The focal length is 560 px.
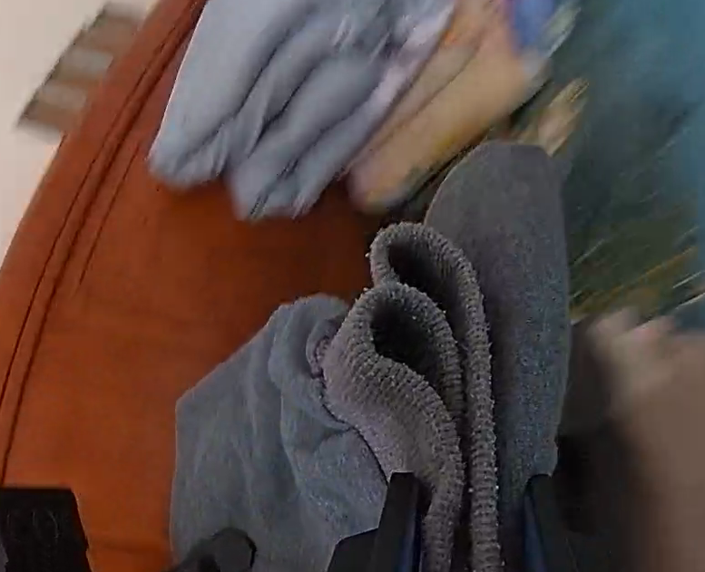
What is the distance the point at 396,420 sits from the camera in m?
0.116

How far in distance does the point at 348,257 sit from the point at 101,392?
41.8cm

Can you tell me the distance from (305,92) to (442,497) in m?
0.606

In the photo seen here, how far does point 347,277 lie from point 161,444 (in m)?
0.369

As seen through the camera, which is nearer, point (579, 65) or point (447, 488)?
point (447, 488)

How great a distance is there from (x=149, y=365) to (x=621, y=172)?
1.972ft

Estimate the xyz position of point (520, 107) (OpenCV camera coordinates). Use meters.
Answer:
(0.218, -0.248, 0.705)

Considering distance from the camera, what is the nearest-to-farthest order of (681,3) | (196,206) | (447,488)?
(447,488) → (681,3) → (196,206)

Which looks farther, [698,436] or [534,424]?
[698,436]

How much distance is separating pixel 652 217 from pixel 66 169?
0.819 m

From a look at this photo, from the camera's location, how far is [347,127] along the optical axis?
700 mm

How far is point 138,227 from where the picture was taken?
77.1 centimetres

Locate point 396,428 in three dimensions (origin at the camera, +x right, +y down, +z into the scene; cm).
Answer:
(0.9, 3.0, 11.6)

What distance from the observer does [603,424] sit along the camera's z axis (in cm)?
27.0

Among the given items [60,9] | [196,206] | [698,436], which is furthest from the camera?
[60,9]

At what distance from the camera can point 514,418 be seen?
0.118 metres

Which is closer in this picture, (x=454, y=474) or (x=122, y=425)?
(x=454, y=474)

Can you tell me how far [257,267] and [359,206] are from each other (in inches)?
8.32

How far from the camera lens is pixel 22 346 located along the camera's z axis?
2.164 ft

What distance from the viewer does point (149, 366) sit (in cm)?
69.3

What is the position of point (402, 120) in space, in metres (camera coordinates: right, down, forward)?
(0.061, -0.224, 0.726)

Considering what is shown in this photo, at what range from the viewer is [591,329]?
0.312 m

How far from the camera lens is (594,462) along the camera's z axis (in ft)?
0.831
